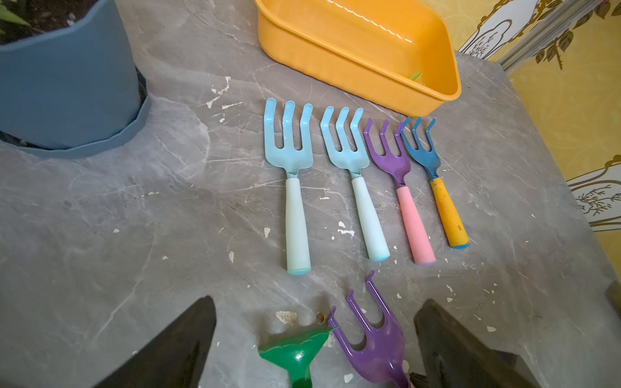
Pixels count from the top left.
[request] What is the two-direction offset between the gripper axis and the plant pot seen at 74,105 (inches)? Positive means left and down.
[reply] [+7.2, -2.6]
[request] find the forward offset of the hand rake seen at 288,158 from the fingertips along the gripper's pointing direction
Use inches.
[reply] 8.2
[request] What is the depth value of the plant pot (inches)?
[reply] 6.5
